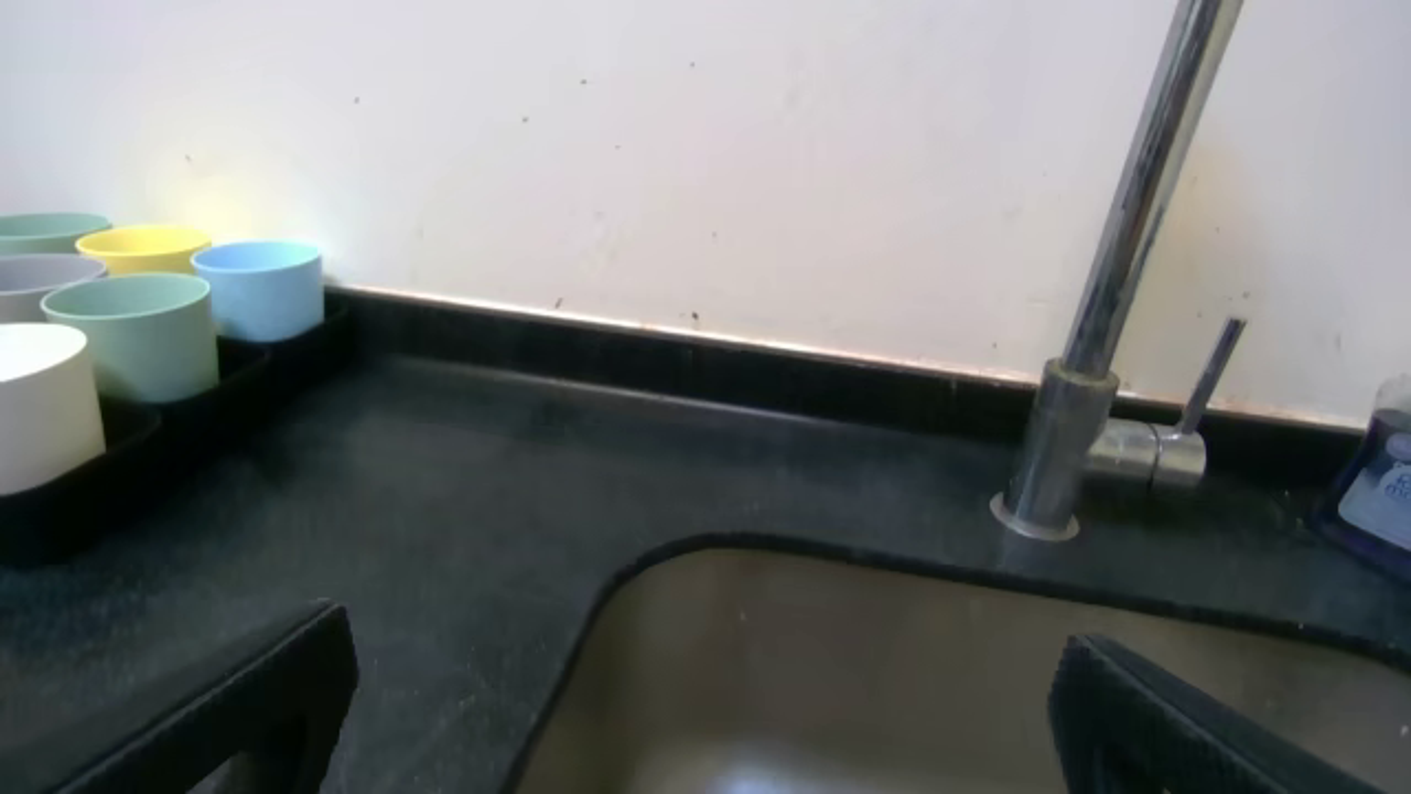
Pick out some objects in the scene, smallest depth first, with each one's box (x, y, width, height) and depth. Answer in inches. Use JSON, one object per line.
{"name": "black tray", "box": [0, 298, 353, 269], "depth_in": 14.3}
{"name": "metal faucet", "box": [992, 0, 251, 540], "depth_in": 14.5}
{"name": "green cup", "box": [42, 273, 176, 131], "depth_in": 15.2}
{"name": "sink basin", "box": [511, 549, 900, 245], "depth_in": 15.7}
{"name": "dish soap bottle", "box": [1314, 375, 97, 205], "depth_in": 15.8}
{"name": "blue cup", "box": [192, 240, 132, 102], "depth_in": 17.8}
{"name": "yellow cup", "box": [75, 225, 137, 51], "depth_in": 19.9}
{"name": "green cup", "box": [0, 212, 110, 44], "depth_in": 20.4}

